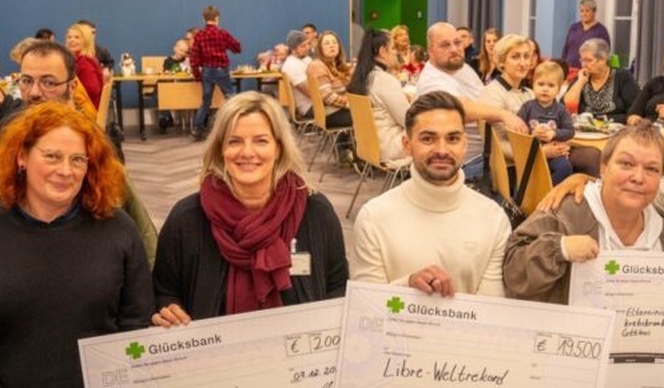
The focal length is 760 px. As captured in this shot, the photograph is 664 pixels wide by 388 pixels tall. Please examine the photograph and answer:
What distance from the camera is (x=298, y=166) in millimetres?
2225

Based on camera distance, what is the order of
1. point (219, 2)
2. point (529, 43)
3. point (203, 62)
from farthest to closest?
point (219, 2) → point (203, 62) → point (529, 43)

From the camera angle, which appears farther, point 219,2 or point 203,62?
point 219,2

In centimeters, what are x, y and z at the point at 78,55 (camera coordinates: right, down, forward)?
(-197, -108, 607)

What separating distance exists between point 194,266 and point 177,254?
58 mm

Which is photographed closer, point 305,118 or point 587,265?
point 587,265

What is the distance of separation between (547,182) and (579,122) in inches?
51.1

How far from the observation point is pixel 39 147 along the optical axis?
75.8 inches

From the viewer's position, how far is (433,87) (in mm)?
4586

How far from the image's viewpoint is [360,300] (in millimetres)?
1986

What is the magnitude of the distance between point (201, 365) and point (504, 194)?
108 inches

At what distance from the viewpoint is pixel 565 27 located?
9.30 meters

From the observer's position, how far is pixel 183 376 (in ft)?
6.31

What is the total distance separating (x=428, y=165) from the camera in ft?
7.24

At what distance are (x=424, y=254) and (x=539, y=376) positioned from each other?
471mm

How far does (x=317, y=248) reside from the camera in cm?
220

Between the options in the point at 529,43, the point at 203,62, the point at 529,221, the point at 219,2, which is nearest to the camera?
the point at 529,221

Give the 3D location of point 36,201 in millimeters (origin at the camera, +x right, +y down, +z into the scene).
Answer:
(-734, 18, 1951)

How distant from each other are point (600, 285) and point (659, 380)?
1.20ft

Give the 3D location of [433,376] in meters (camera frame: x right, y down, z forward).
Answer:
(0.27, 0.49, 2.02)

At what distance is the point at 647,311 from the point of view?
7.15ft

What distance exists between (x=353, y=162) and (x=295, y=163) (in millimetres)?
4988
